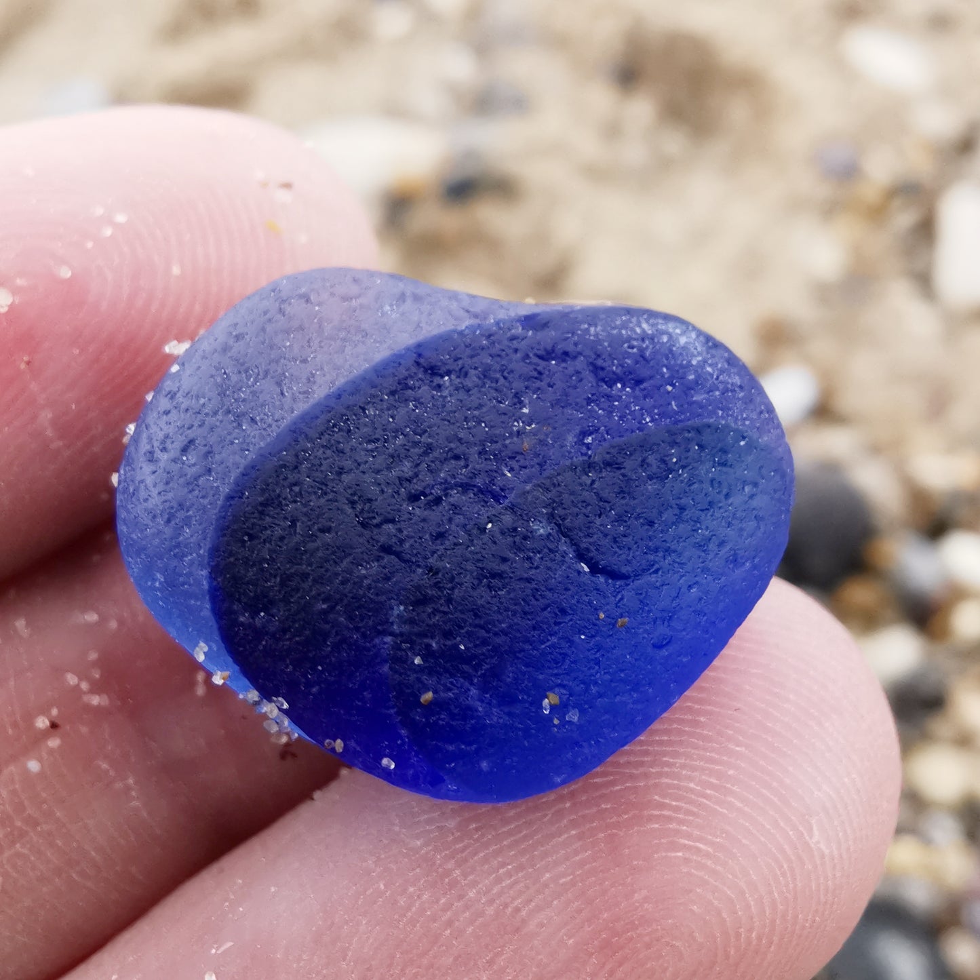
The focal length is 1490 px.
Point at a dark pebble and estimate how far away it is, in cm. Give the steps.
Position in the image: (825, 530)
Opposite edges: (818, 589), (832, 466)
Size in the image = √((832 − 818)² + (589 − 466)²) = 124 px
Actual size ≈ 1.2 cm
Distance = focal length × actual size / size in the image = 1490 × 1.2 / 124 = 14.4 cm
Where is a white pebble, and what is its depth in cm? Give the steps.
Position in the image: (379, 151)
Opposite edges: (303, 135), (444, 159)
Size in the image = √((444 − 303)² + (159 − 135)²) = 143 px
Actual size ≈ 1.6 cm
Distance = focal length × actual size / size in the image = 1490 × 1.6 / 143 = 16.7 cm
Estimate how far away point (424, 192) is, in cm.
16.4
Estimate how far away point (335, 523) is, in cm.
10.0
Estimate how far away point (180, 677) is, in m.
0.11
